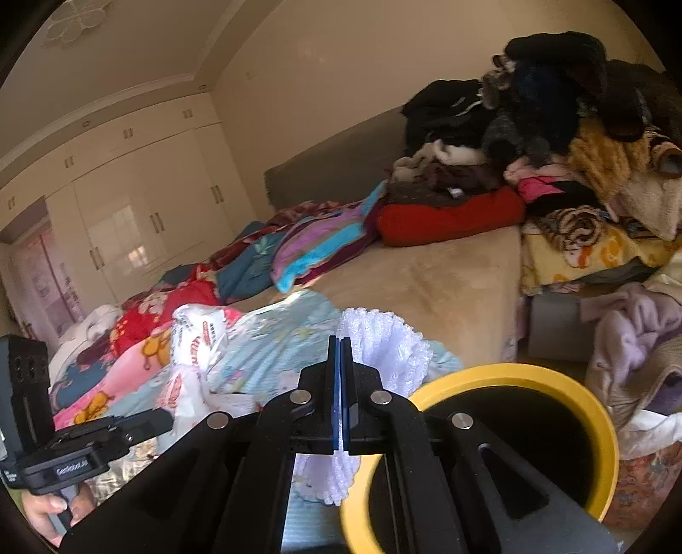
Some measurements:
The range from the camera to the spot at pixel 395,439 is 2.4 in.
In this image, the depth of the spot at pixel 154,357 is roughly 23.4 in.
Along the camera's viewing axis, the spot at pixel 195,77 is 78.1 in out.
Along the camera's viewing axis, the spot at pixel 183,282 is 47.1 in out.
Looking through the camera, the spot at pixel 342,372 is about 3.9 in away.
